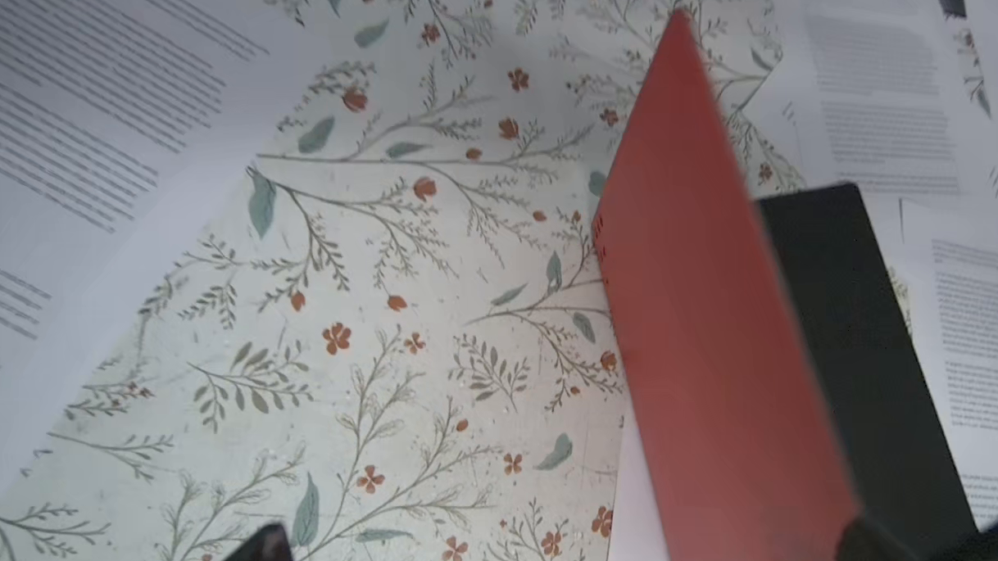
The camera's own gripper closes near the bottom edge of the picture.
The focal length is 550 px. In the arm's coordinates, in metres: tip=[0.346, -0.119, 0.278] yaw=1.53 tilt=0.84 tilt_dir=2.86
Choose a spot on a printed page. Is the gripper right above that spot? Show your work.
Printed page: pixel (25, 119)
Spot straight below the gripper: (448, 480)
Offset right in the picture ≈ -0.253 m
Offset up in the picture ≈ 0.186 m
Picture right, in the arm's axes = (cos(yaw), sin(yaw)) = (cos(1.53), sin(1.53)) = (0.041, 0.999)
Picture up, in the arm's axes = (-sin(yaw), cos(yaw)) = (-0.999, 0.041)
Move = offset right × picture right + offset up × picture up = -0.253 × (0.041, 0.999) + 0.186 × (-0.999, 0.041) = (-0.196, -0.245) m
Goal = tip + move = (0.346, -0.119) + (-0.196, -0.245) = (0.150, -0.364) m
Distance to move = √((-0.196)² + (-0.245)²) = 0.314 m
Lined up (within 0.02 m)? 0.314 ≥ 0.02, so no
